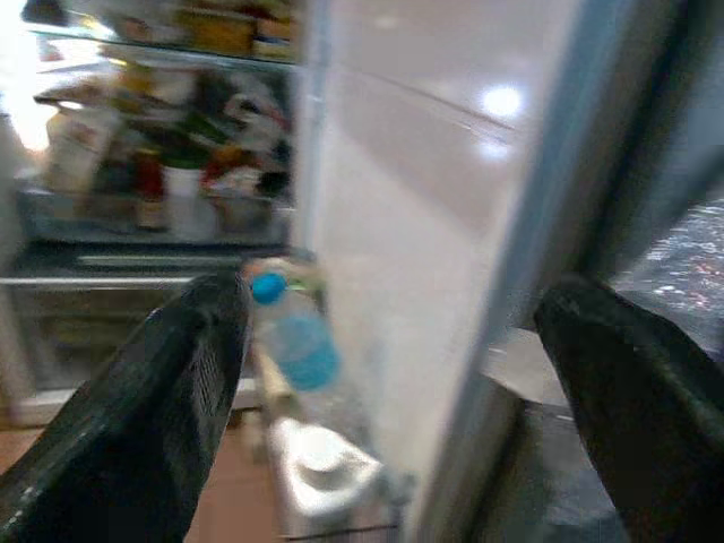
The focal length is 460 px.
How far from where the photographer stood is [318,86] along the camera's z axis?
2.113 ft

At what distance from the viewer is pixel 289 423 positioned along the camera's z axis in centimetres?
48.2

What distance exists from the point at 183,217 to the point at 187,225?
17 mm

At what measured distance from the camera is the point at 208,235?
92.7cm

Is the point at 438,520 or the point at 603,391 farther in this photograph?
the point at 438,520

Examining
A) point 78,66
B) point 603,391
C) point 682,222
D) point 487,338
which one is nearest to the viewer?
point 603,391

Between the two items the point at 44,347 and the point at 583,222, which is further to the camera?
the point at 44,347

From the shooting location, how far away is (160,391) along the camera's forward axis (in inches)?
2.40

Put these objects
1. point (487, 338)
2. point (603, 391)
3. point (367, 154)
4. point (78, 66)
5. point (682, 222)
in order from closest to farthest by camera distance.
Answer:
point (603, 391) → point (682, 222) → point (487, 338) → point (367, 154) → point (78, 66)

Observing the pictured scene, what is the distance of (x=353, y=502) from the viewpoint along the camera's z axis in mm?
372

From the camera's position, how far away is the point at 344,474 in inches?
14.51

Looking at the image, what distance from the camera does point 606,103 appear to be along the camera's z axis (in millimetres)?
209

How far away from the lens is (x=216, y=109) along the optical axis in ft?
3.054

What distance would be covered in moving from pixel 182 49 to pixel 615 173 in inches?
34.07

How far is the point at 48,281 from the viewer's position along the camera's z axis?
78.9cm

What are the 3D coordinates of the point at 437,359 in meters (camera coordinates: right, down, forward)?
(0.058, 0.071, 0.348)

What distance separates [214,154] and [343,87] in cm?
40.4

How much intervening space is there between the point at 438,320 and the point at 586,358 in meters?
0.267

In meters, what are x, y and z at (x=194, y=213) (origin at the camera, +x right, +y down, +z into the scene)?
(-0.326, -0.100, 0.901)

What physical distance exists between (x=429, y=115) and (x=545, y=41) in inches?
5.11

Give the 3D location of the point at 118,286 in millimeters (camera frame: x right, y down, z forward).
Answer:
(-430, 39, 816)

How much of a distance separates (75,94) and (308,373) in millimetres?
706
